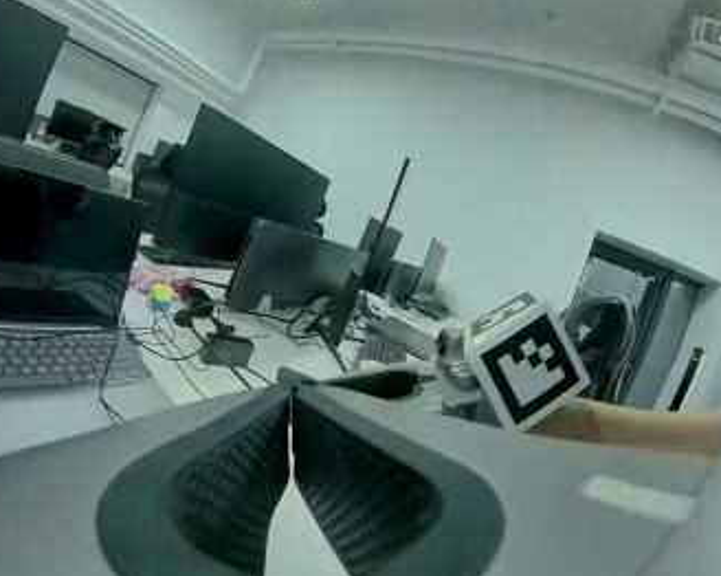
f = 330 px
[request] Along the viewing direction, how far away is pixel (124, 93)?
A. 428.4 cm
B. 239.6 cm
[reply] B.
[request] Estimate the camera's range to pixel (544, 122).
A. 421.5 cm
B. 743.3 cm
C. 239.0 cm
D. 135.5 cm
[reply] C.
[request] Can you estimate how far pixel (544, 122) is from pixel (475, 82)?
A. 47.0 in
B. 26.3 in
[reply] B.
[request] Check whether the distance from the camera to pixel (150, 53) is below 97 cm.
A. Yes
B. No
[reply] B.
